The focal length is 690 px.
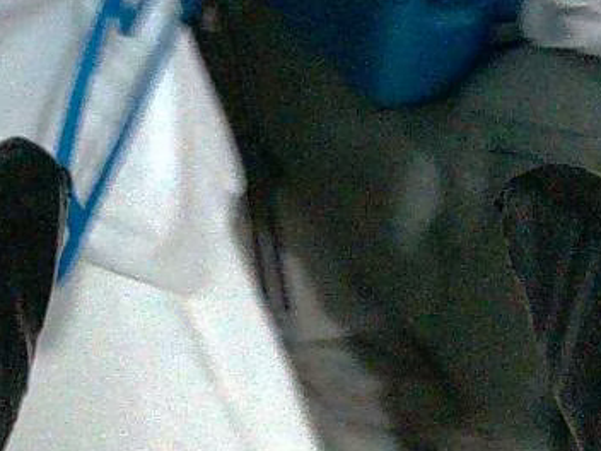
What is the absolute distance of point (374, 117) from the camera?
833 mm

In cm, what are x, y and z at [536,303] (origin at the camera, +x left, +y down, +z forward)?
(-3.2, 1.0, 9.9)

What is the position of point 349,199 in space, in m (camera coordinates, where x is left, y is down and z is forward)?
(-0.065, -0.038, 0.952)

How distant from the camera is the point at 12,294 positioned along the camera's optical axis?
0.259 ft

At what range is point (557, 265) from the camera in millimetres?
93

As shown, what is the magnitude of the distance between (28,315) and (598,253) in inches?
2.73

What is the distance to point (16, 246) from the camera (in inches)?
3.14

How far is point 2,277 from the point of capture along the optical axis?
0.076m

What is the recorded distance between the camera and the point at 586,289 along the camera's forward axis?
3.40 inches

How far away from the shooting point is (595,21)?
62.3cm

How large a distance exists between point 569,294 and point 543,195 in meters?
0.015

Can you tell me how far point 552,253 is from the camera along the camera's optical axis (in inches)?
3.71

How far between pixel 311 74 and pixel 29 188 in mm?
889
